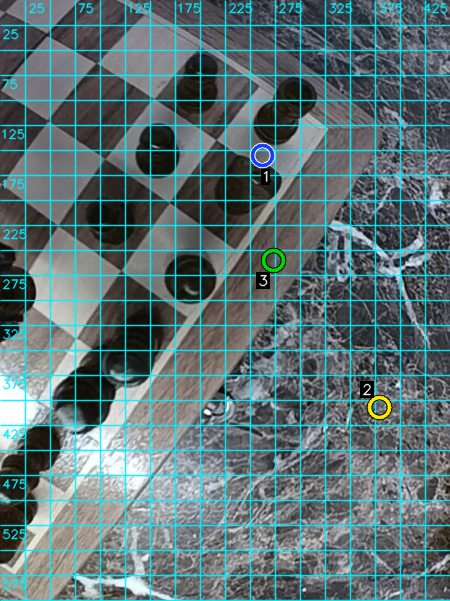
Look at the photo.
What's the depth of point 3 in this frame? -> 5.8 inches.
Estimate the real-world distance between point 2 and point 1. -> 5.3 inches.
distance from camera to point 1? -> 5.7 inches.
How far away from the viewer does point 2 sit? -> 7.4 inches.
